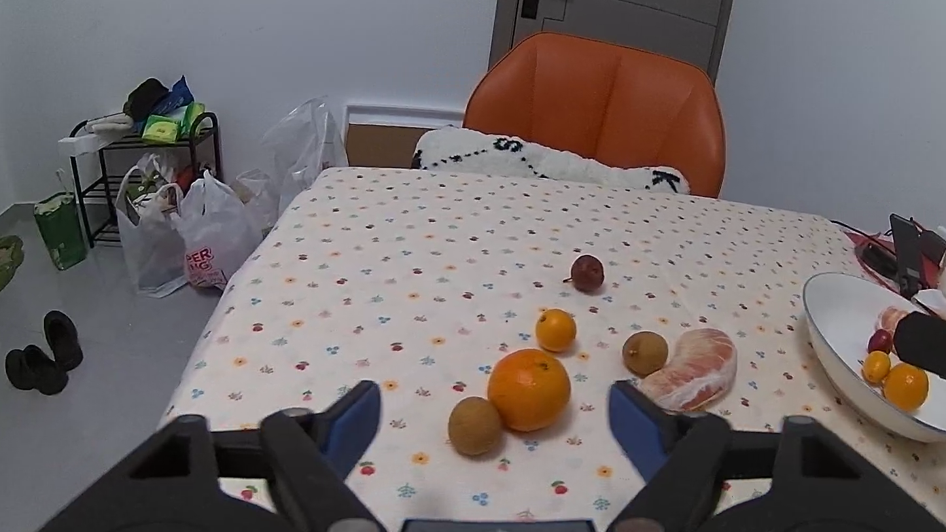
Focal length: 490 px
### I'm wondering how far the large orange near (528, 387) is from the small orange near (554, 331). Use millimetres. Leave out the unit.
66

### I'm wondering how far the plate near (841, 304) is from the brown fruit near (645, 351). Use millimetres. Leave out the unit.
227

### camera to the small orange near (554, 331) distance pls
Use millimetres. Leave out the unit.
282

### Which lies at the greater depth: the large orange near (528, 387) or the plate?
plate

